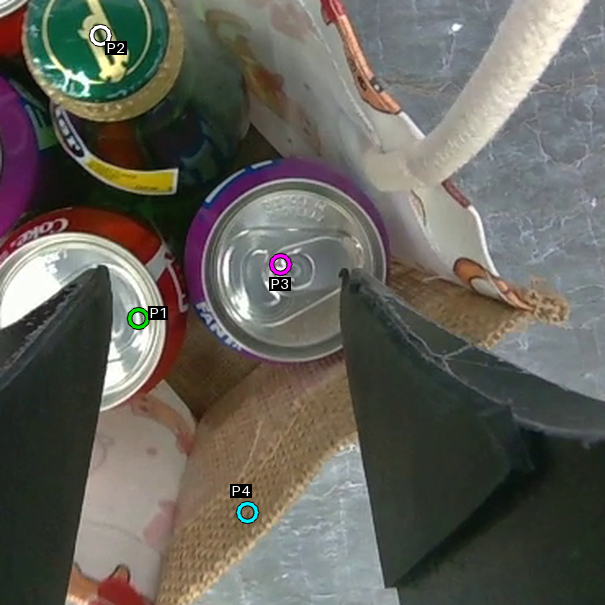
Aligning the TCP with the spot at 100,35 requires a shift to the left.
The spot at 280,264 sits 3.8 centimeters from the gripper's fingertips.
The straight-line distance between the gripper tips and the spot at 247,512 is 6.2 centimeters.
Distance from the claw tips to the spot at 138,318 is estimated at 4.4 centimeters.
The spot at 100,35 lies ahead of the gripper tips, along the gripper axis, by 1.1 centimeters.
